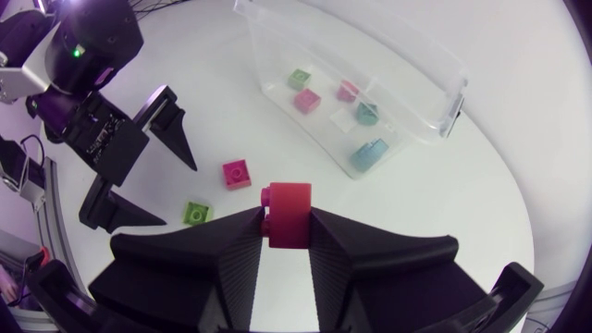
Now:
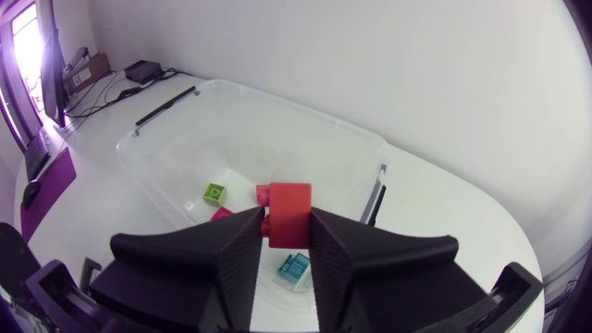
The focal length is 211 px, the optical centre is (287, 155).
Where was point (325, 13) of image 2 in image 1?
out of view
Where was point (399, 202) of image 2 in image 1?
[450, 142]
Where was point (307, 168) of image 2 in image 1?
[396, 74]
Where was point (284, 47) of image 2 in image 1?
out of view
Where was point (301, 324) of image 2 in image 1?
[360, 215]
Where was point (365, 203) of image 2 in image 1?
[455, 96]
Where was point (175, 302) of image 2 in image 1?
on the gripper
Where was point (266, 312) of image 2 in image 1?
[331, 195]
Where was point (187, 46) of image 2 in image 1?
out of view
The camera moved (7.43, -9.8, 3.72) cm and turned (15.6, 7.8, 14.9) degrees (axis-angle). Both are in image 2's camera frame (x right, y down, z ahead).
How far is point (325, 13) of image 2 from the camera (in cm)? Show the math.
Match in image 1: out of view, so can't triangulate
Depth by eye ≈ 37.0 cm
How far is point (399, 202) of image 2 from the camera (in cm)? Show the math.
Match in image 1: (450, 142)
Lens distortion: too large to triangulate
Depth by eye ≈ 36.0 cm
